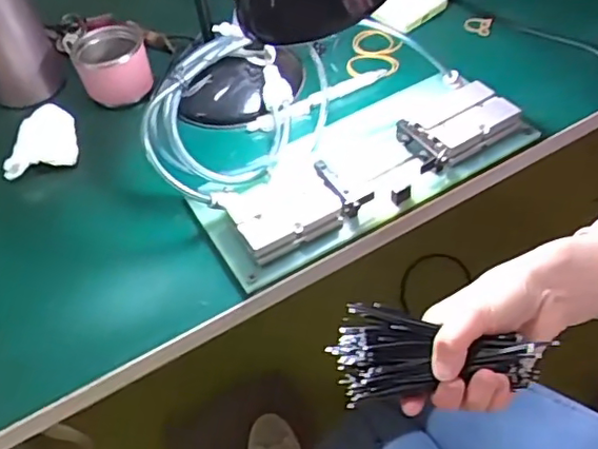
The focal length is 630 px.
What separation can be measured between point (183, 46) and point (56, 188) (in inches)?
8.24

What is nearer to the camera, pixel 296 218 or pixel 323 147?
pixel 296 218

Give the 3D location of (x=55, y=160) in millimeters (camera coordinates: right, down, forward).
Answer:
(-221, -58, 574)

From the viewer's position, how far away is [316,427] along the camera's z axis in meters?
1.146

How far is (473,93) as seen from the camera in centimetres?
54.3

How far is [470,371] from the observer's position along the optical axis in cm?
38.6

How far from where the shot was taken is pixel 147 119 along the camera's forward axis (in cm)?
51.1

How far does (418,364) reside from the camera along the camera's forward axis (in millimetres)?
392

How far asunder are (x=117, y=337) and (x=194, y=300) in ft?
0.202

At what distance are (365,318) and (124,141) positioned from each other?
314 millimetres

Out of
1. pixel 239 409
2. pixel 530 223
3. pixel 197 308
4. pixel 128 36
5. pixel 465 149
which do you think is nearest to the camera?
pixel 197 308

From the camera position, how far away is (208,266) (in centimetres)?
48.7

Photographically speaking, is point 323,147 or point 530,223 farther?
point 530,223

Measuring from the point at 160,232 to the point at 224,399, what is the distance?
0.675 m

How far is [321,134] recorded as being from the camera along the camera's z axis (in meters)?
0.553

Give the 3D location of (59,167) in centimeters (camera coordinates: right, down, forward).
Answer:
(-21.8, -5.2, 57.5)

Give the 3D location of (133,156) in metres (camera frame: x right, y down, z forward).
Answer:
(-0.151, -0.062, 0.574)

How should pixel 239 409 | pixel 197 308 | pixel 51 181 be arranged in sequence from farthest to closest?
pixel 239 409 → pixel 51 181 → pixel 197 308

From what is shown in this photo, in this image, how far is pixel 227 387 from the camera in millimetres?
1127

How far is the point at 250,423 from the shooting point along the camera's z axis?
112.6 cm

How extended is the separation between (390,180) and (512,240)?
950mm

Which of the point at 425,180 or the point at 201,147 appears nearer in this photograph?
the point at 425,180

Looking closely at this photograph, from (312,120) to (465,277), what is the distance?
0.861 m
